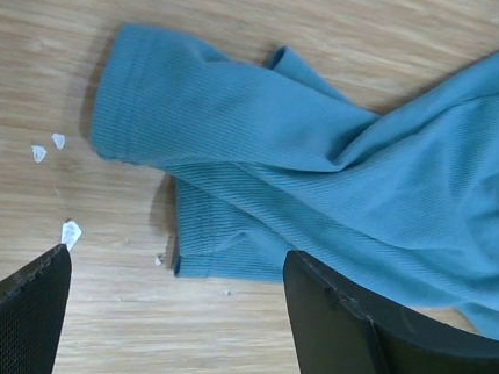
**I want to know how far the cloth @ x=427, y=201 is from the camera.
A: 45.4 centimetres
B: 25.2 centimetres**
B

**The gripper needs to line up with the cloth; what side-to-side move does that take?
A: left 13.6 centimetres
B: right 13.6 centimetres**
B

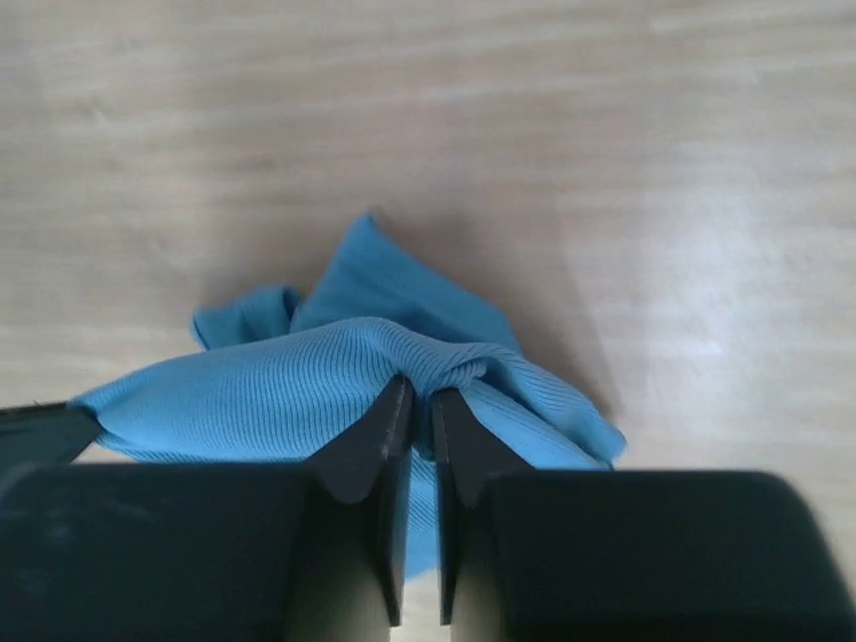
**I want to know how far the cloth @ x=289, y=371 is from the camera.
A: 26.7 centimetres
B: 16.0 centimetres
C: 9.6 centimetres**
B

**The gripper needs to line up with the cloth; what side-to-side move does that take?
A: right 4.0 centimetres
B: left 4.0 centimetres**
B

